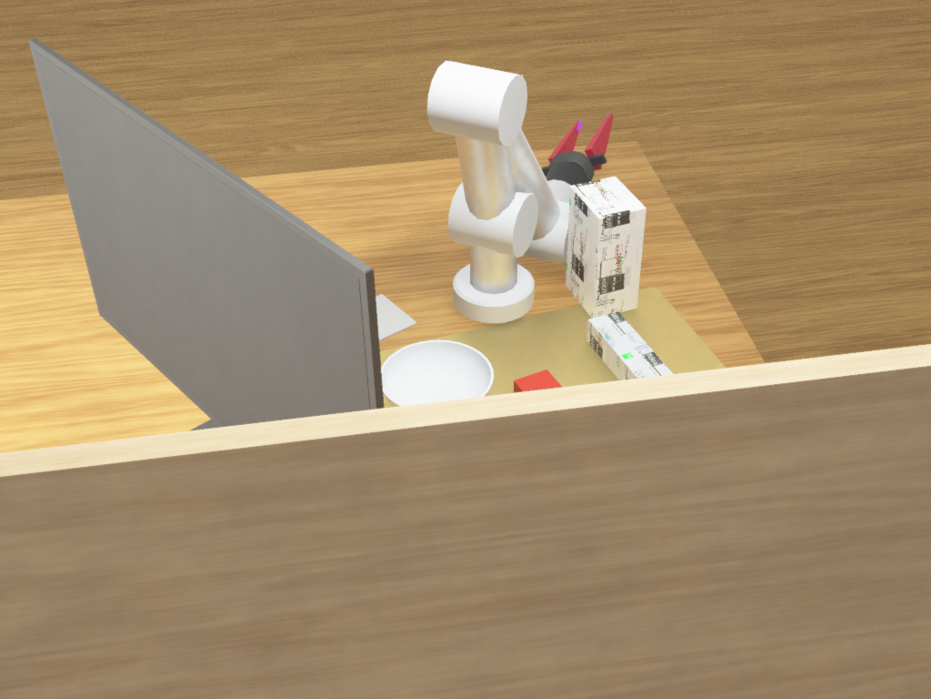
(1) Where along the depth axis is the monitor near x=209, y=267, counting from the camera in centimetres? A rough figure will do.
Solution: 111
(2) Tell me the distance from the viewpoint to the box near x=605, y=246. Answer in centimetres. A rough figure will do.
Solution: 150
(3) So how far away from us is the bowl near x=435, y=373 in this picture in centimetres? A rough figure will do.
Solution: 147
